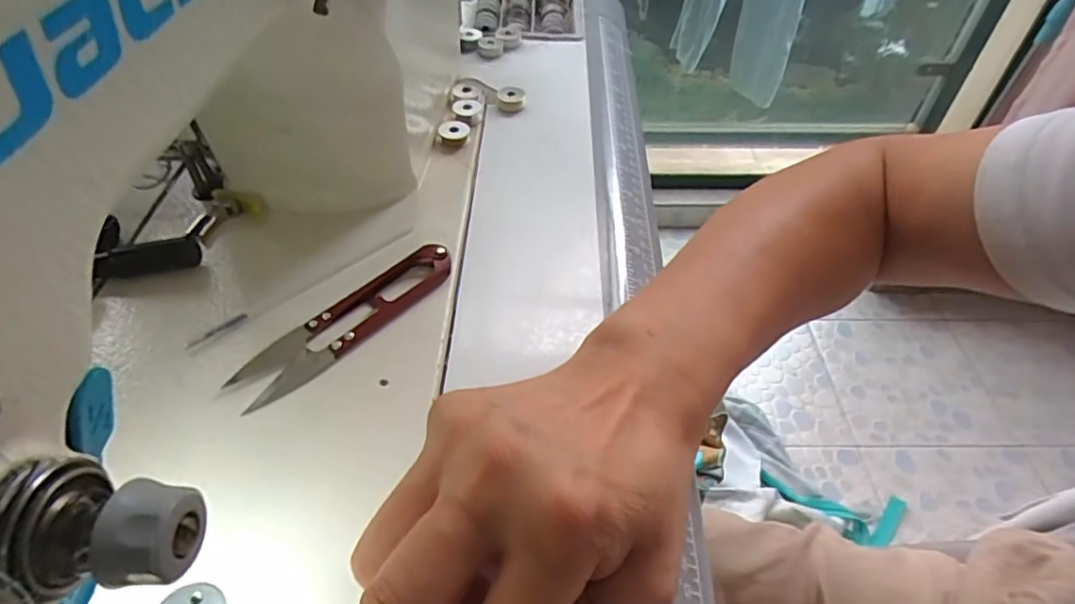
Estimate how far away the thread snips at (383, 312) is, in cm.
28.7
